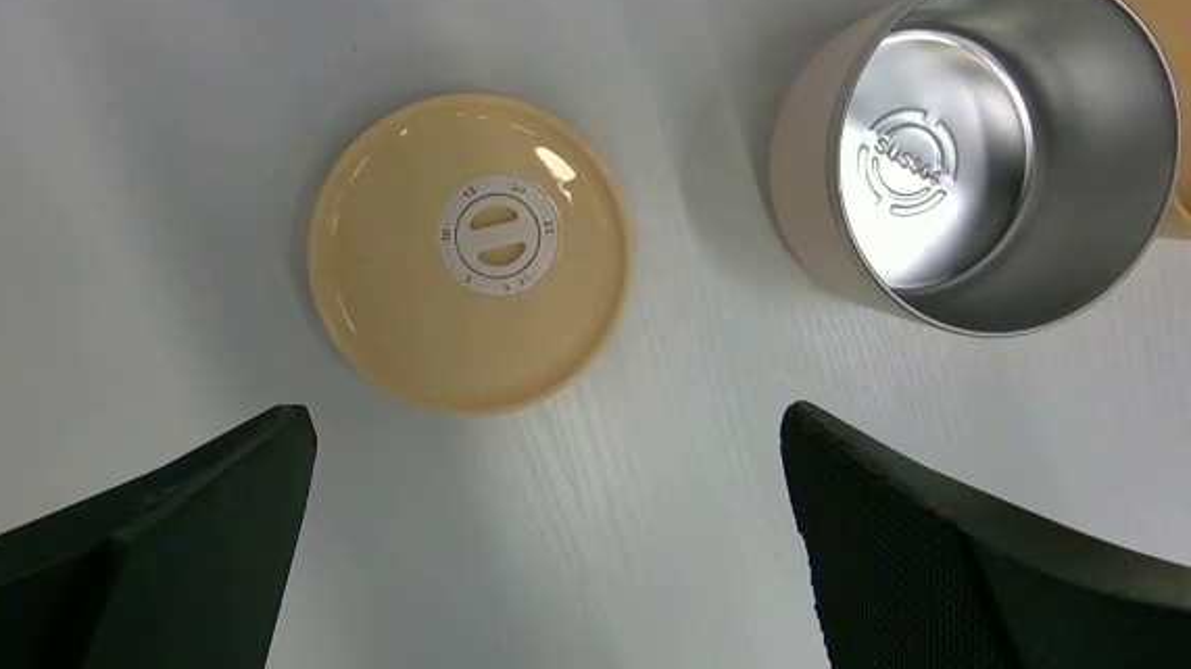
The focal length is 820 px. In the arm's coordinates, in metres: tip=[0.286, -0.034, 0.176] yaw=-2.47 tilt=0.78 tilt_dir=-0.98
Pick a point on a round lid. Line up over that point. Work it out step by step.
Round lid: at (470, 234)
Where the gripper would land: (510, 335)
Offset right in the image: about -0.015 m
Offset up in the image: about 0.036 m
Image right, in the arm's axes = (cos(yaw), sin(yaw)) = (cos(-2.47), sin(-2.47)) = (-0.783, -0.622)
Image up, in the arm's axes = (-sin(yaw), cos(yaw)) = (0.622, -0.783)
Move = offset right * image right + offset up * image up = -0.015 * (-0.783, -0.622) + 0.036 * (0.622, -0.783) = (0.034, -0.019) m
Goal = tip + move = (0.286, -0.034) + (0.034, -0.019) = (0.320, -0.053) m
Length of the move = sqrt(0.034^2 + (-0.019)^2) = 0.039 m
Already lined up (within 0.02 m)? 0.039 >= 0.02, so no
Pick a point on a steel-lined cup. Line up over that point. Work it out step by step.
Steel-lined cup: at (975, 151)
Where the gripper would land: (510, 335)
Offset right in the image: about 0.179 m
Offset up in the image: about 0.068 m
Image right, in the arm's axes = (cos(yaw), sin(yaw)) = (cos(-2.47), sin(-2.47)) = (-0.783, -0.622)
Image up, in the arm's axes = (-sin(yaw), cos(yaw)) = (0.622, -0.783)
Move = offset right * image right + offset up * image up = 0.179 * (-0.783, -0.622) + 0.068 * (0.622, -0.783) = (-0.098, -0.165) m
Goal = tip + move = (0.286, -0.034) + (-0.098, -0.165) = (0.188, -0.199) m
Length of the move = sqrt((-0.098)^2 + (-0.165)^2) = 0.192 m
Already lined up (within 0.02 m)? 0.192 >= 0.02, so no
